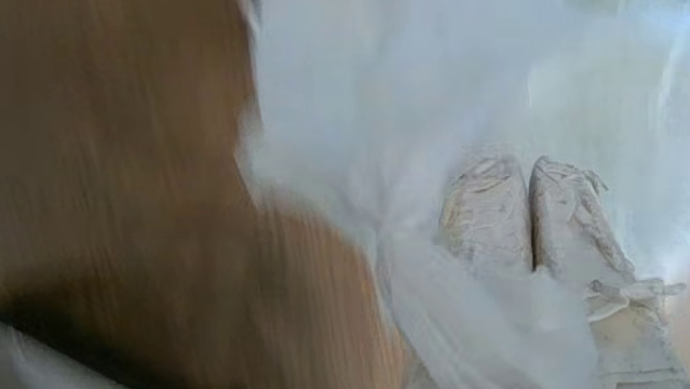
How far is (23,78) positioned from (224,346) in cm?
31.8

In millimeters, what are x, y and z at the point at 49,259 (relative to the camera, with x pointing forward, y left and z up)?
(726, 278, -64)

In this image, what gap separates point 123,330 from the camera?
0.728 meters

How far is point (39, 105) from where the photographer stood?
725mm

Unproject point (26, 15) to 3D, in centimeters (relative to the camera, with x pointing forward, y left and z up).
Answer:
(72.5, 29.4, 16.7)

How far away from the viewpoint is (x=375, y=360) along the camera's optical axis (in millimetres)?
733

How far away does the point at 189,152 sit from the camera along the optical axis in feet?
2.378

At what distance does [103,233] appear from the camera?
72.5 centimetres

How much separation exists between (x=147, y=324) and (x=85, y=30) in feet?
0.950

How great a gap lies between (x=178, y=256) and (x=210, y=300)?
0.053m

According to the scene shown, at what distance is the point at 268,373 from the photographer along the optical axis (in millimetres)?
732

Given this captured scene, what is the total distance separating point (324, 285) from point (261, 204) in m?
0.103

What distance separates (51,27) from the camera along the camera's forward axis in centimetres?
72.5

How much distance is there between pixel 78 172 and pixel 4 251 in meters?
0.101

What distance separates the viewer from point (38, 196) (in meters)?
0.725

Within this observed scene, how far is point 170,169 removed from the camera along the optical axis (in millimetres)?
725

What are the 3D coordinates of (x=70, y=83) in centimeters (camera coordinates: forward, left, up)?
(72.5, 25.6, 10.4)

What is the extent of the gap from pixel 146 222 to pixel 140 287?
0.065 metres
